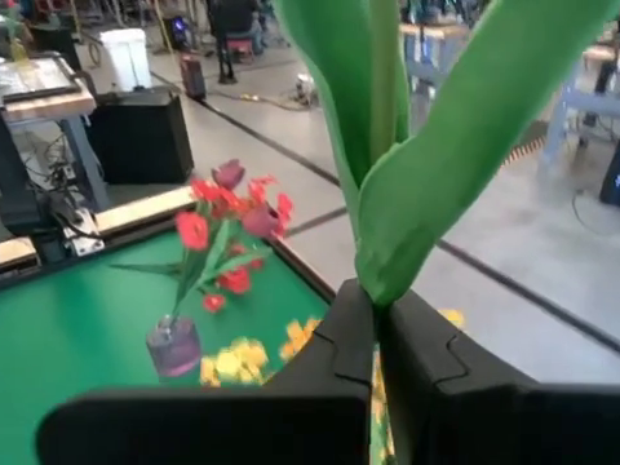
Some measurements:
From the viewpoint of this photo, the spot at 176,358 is 2.0ft away.
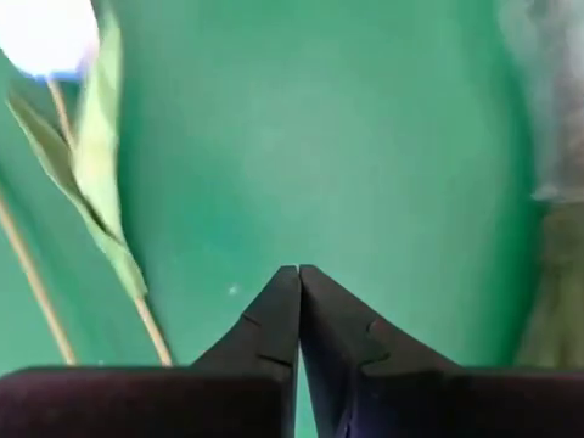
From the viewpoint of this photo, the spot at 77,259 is 0.6ft away.
